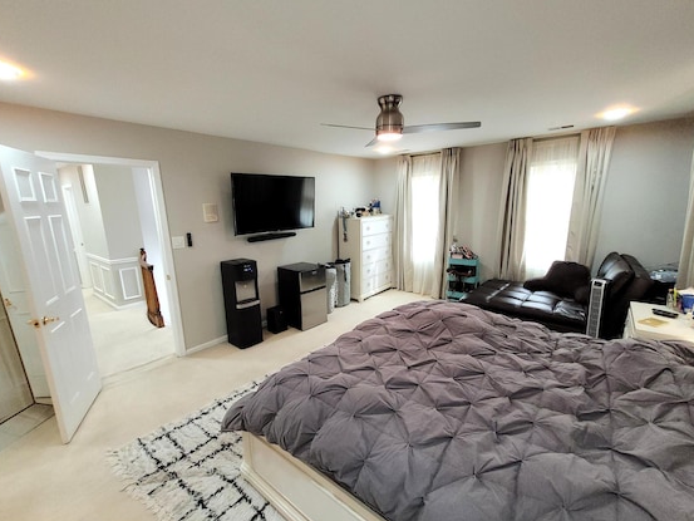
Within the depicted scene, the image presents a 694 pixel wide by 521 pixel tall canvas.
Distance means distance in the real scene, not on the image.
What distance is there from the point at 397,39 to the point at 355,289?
4063 mm

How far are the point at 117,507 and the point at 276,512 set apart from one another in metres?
0.92

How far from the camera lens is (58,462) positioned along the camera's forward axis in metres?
1.97

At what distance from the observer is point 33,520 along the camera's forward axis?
1590mm

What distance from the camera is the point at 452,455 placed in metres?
1.14

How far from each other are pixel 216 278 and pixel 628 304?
4279 mm

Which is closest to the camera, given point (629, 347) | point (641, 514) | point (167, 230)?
point (641, 514)

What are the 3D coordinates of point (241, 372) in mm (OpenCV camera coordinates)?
(-1084, 1154, 3064)

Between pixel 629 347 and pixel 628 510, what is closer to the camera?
pixel 628 510

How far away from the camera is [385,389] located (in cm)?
156

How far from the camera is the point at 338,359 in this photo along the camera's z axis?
1.86 meters

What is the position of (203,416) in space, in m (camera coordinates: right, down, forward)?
(-1.16, 1.27, 2.40)

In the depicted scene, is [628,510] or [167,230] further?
[167,230]

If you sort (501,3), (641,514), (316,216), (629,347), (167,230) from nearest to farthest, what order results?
1. (641,514)
2. (501,3)
3. (629,347)
4. (167,230)
5. (316,216)

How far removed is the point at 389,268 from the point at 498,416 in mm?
4550

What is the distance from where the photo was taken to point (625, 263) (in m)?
3.17

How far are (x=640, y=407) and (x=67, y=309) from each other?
146 inches

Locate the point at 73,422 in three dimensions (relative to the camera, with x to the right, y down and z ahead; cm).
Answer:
(-207, 123, 222)

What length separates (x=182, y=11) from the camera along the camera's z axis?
50.3 inches

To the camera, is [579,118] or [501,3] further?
[579,118]

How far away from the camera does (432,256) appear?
539 cm

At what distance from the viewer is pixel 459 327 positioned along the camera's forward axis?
2.20 m

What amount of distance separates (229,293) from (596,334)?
12.7 ft
